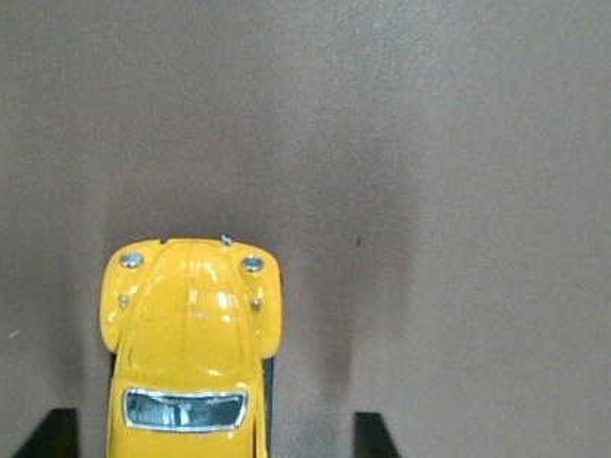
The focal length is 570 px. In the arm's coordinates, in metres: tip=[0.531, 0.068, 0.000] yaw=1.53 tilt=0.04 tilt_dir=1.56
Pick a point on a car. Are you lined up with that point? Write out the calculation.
Car: pixel (189, 416)
Going straight down, the gripper lands at: (220, 432)
Error right in the picture ≈ -0.007 m
Error up in the picture ≈ 0.019 m
Picture right, in the arm's axes = (cos(yaw), sin(yaw)) = (cos(1.53), sin(1.53)) = (0.041, 0.999)
Picture up, in the arm's axes = (-sin(yaw), cos(yaw)) = (-0.999, 0.041)
Move = error right × picture right + error up × picture up = -0.007 × (0.041, 0.999) + 0.019 × (-0.999, 0.041) = (-0.019, -0.006) m
New position = tip + move = (0.531, 0.068) + (-0.019, -0.006) = (0.512, 0.062) m
Length of the move = √((-0.019)² + (-0.006)²) = 0.01992 m
Lined up (within 0.02 m)? 0.01992 < 0.02, so yes
